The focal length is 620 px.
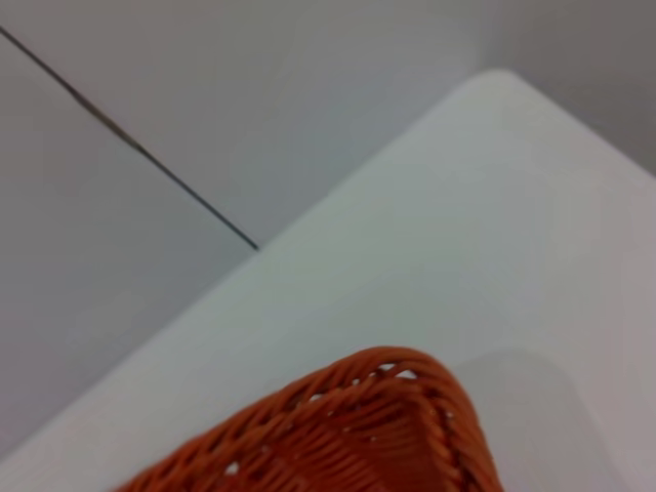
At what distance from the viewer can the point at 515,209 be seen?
441 millimetres

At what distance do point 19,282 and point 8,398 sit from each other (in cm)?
12.7

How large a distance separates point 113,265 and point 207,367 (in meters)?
0.101

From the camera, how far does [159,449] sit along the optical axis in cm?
45.1

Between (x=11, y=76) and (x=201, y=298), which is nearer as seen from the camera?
(x=11, y=76)

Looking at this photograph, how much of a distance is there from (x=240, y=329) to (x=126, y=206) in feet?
0.396

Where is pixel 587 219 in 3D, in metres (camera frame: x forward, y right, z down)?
(0.437, 0.176, -0.019)

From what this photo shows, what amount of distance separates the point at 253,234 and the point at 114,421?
0.613 feet

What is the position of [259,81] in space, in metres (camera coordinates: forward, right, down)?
(0.389, -0.047, -0.104)

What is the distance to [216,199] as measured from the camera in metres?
0.434

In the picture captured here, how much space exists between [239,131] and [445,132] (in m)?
0.158

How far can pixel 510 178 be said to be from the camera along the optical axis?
1.485 feet

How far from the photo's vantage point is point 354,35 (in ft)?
1.276

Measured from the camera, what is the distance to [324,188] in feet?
1.500

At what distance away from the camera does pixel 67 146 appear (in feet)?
1.237

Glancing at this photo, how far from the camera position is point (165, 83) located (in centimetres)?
37.4

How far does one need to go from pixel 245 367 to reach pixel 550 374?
0.681 ft

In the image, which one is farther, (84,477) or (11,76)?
(84,477)

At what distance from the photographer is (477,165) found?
1.505 feet

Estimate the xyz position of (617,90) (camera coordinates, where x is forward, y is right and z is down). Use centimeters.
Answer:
(53.1, 23.9, -13.3)
